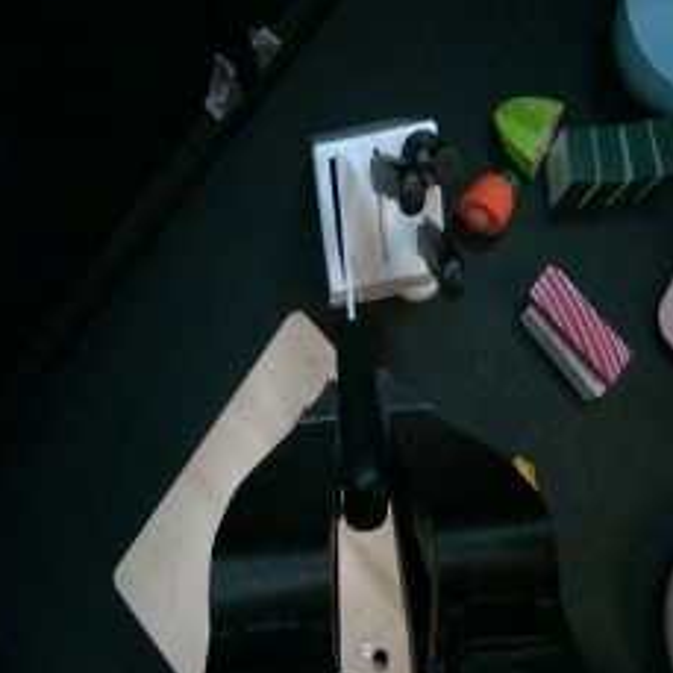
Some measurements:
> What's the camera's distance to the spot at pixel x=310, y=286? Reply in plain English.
The camera depth at the spot at pixel x=310, y=286 is 37.3 cm.
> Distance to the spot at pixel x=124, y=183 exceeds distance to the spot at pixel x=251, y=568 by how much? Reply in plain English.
The distance from the camera to the spot at pixel x=124, y=183 exceeds that to the spot at pixel x=251, y=568 by 28.0 cm.
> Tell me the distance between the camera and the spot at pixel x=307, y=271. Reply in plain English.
Along the camera's viewing axis, the spot at pixel x=307, y=271 is 37.5 cm out.
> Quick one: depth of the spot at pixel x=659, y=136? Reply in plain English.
The camera depth at the spot at pixel x=659, y=136 is 33.7 cm.
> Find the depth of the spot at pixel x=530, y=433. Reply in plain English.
The distance from the camera to the spot at pixel x=530, y=433 is 34.3 cm.
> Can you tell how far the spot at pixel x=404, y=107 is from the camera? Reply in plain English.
The camera sees the spot at pixel x=404, y=107 at a depth of 39.2 cm.
